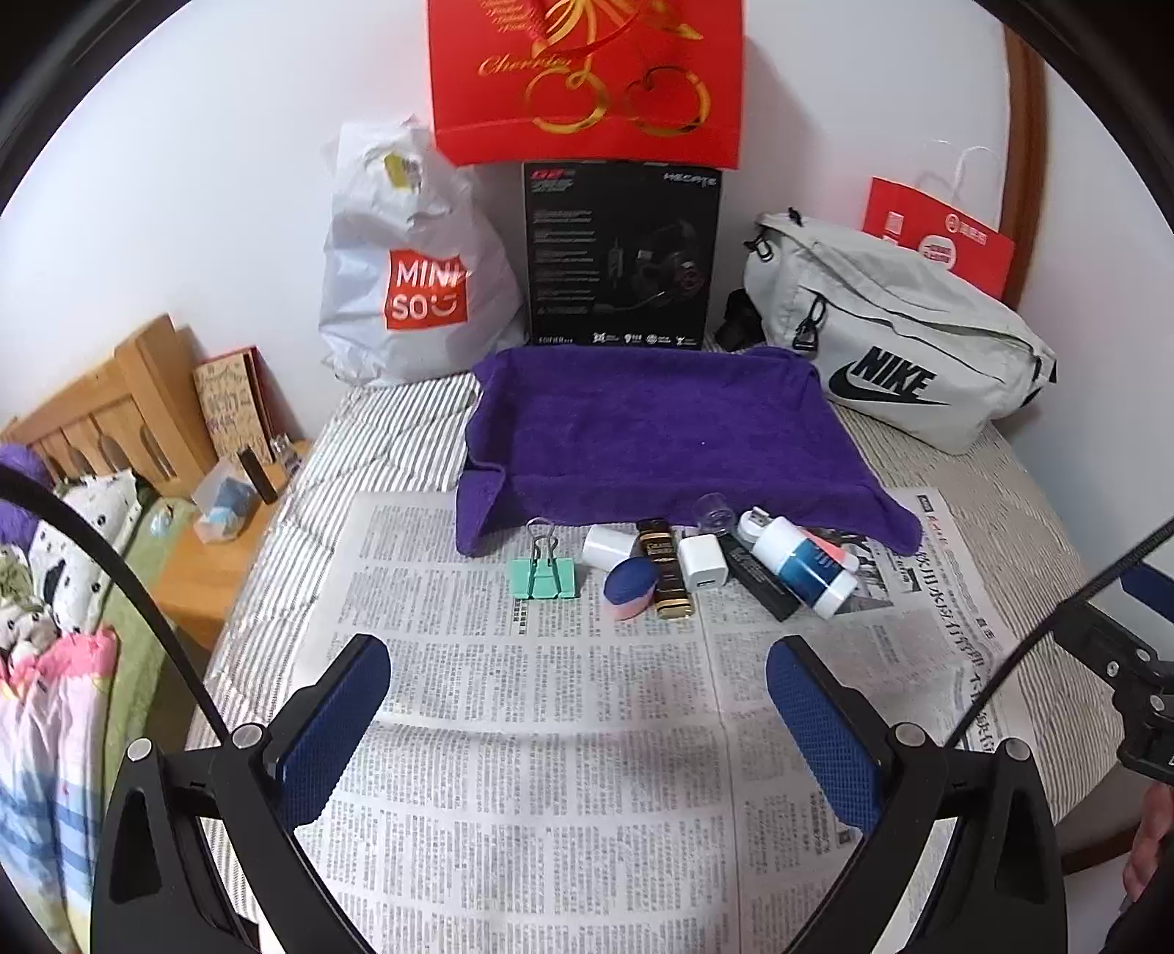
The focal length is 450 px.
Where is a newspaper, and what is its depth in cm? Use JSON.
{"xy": [558, 734], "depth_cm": 22.5}
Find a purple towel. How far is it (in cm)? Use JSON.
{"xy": [661, 434], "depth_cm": 40.1}
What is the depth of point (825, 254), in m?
0.357
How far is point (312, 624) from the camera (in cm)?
27.0
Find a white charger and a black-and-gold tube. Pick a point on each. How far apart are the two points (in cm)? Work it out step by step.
White charger: pixel (703, 562), depth ≈ 28.0 cm
Black-and-gold tube: pixel (666, 569), depth ≈ 29.3 cm
Difference in the image plane ≈ 2.2 cm
Depth difference = 29.3 - 28.0 = 1.3 cm
Straight-line distance = √(difference in the image plane² + depth difference²) = √(2.2² + 1.3²) = 2.6 cm
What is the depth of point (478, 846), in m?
0.179
